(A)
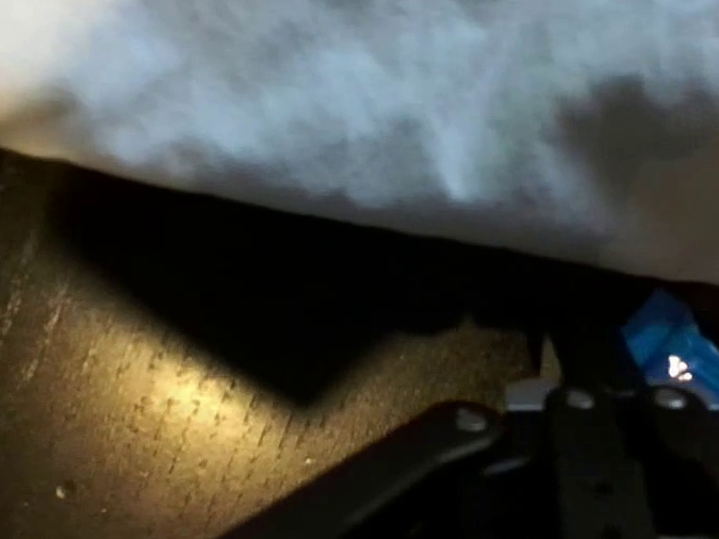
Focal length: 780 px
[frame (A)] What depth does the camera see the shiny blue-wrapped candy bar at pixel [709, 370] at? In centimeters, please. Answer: 17.6
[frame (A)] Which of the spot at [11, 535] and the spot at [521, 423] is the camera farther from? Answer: spot at [11, 535]
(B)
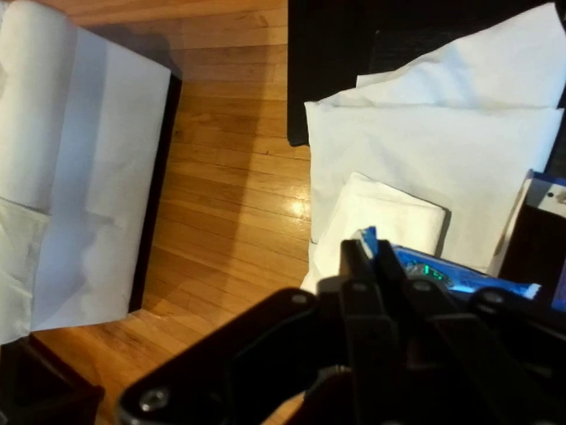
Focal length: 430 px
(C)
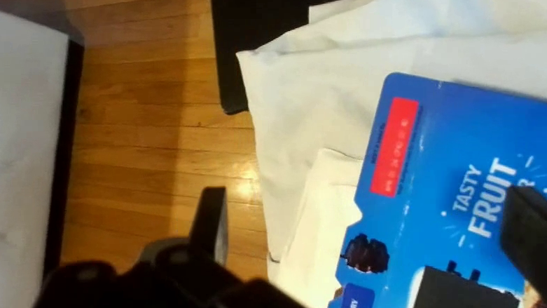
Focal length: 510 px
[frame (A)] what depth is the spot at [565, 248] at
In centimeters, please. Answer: 15.5
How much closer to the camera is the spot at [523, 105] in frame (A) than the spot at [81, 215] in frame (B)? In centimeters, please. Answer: 140.9
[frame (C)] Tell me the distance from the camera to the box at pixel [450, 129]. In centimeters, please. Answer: 26.8
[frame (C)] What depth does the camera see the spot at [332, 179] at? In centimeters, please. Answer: 34.4
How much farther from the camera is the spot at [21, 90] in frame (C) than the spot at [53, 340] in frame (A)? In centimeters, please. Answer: 135.3
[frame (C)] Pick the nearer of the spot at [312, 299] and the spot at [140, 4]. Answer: spot at [312, 299]
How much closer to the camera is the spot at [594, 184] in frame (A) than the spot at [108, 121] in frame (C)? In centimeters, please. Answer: 147.9
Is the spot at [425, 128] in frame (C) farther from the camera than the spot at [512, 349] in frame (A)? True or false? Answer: True
